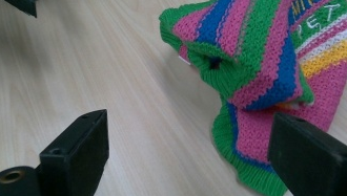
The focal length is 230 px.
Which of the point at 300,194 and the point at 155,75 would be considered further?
the point at 155,75

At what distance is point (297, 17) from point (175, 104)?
0.395 ft

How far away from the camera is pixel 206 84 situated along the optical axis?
21.9 centimetres

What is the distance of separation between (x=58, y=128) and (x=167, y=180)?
0.397ft

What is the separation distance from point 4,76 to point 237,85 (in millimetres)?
265

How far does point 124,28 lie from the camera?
266 millimetres

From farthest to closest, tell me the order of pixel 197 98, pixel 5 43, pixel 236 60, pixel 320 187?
1. pixel 5 43
2. pixel 197 98
3. pixel 236 60
4. pixel 320 187

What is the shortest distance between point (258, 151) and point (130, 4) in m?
0.23

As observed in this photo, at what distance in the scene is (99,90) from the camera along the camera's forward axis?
0.23 metres

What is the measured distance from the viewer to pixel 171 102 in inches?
8.50

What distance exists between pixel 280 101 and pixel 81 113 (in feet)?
0.58

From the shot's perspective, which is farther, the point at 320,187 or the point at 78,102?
the point at 78,102

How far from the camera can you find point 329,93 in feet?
0.57

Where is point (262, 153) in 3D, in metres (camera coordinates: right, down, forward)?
(0.062, 0.039, 0.161)

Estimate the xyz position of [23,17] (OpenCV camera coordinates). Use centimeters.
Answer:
(-20.3, -10.9, 30.4)

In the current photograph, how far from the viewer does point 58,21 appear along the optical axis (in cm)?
29.0

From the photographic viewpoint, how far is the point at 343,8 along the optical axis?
17.8 centimetres

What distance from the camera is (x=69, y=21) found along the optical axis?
0.29 metres

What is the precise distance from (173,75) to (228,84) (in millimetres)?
77

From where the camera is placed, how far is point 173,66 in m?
0.23

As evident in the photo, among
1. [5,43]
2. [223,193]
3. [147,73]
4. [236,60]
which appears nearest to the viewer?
[236,60]

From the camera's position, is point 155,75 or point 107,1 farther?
point 107,1

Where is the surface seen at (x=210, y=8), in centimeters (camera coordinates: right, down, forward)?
(2.6, -6.4, 16.5)
